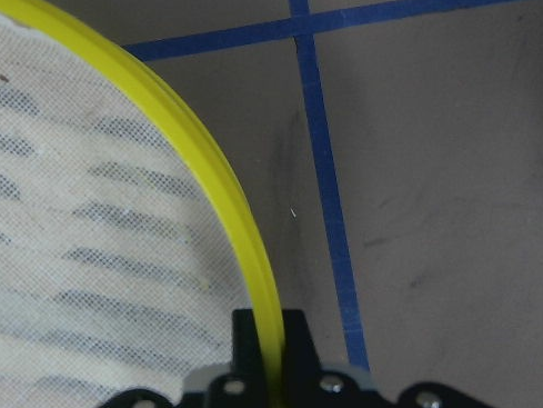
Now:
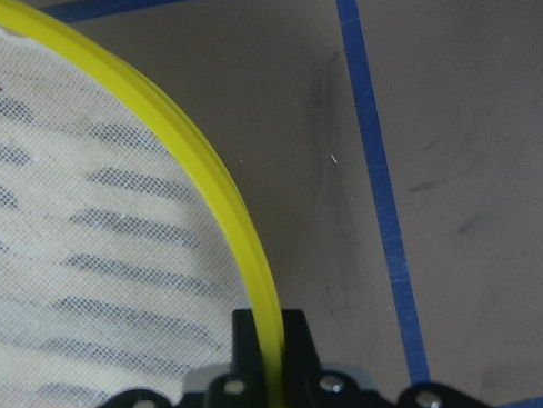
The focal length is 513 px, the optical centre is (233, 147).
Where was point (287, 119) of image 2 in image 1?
[249, 174]
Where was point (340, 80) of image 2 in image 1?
[301, 139]
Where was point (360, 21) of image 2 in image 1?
[321, 84]
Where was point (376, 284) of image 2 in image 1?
[330, 333]
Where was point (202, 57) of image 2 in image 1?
hidden
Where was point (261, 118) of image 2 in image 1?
hidden
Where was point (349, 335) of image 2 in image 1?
hidden
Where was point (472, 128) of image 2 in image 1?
[424, 188]
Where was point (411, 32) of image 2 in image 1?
[368, 96]
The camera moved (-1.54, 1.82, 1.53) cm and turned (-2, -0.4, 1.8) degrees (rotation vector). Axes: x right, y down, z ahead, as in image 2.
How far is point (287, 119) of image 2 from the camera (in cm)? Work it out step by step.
In image 1: (249, 174)
Lens distortion: small
With the camera's turn undone = (249, 174) rotated by (2, 0.4, -1.8) degrees = (253, 156)
Disparity in y = 156 - 119 = 37 px
Pixels from centre = 156 - 147 = 9 px
Depth = (focal length · move down - pixels from centre · move ahead) / disparity = (513 · 1.82 - 9 · 1.53) / 37 = (933.66 - 13.77) / 37 = 919.89 / 37 = 24.9 cm
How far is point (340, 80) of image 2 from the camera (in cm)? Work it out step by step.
In image 1: (301, 139)
Lens distortion: small
With the camera's turn undone = (301, 139) rotated by (2, 0.4, -1.8) degrees = (304, 119)
Disparity in y = 119 - 80 = 39 px
Pixels from centre = 119 - 147 = -28 px
Depth = (focal length · move down - pixels from centre · move ahead) / disparity = (513 · 1.82 - (-28) · 1.53) / 39 = (933.66 - (-42.84)) / 39 = 976.5 / 39 = 25.0 cm
